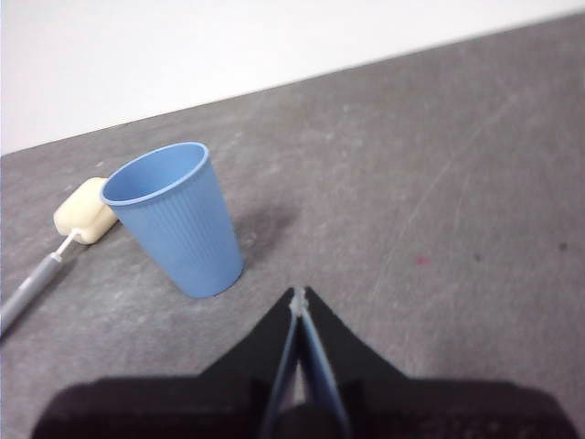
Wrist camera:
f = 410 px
1. How far away is the blue ribbed cup at 165,196 from the hand's fingertips? Round it.
Approx. 7 inches.
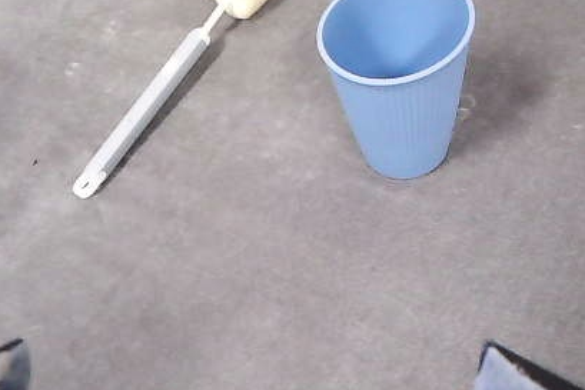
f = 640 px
2. How far away is the blue ribbed cup at 394,35 from the hand's fingertips? Round it.
Approx. 12 inches.
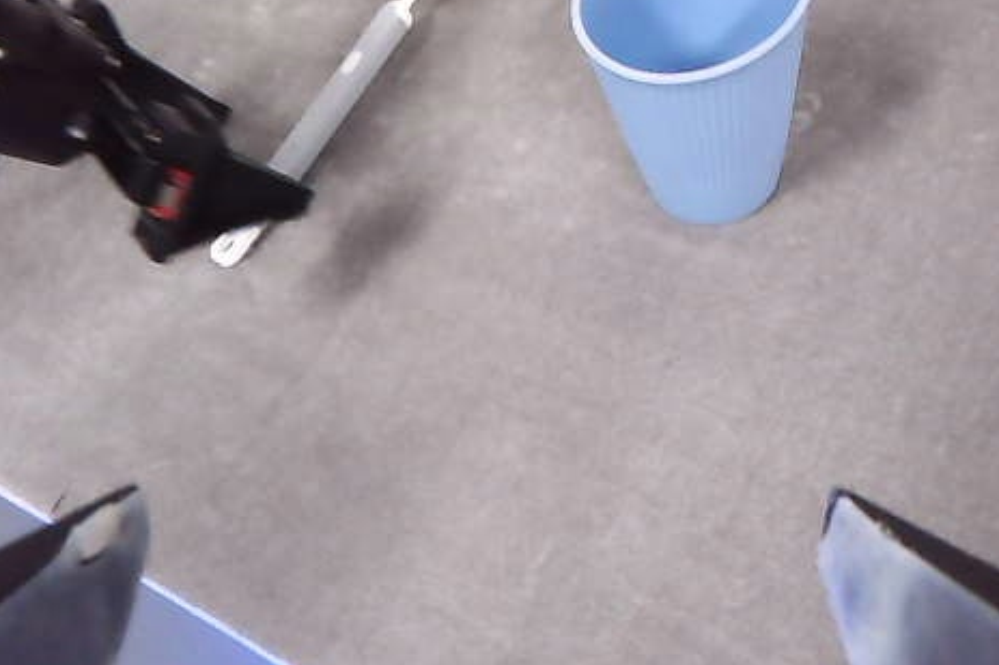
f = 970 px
3. How far away is the blue ribbed cup at 692,3 from the hand's fingertips? Round it.
Approx. 12 inches.
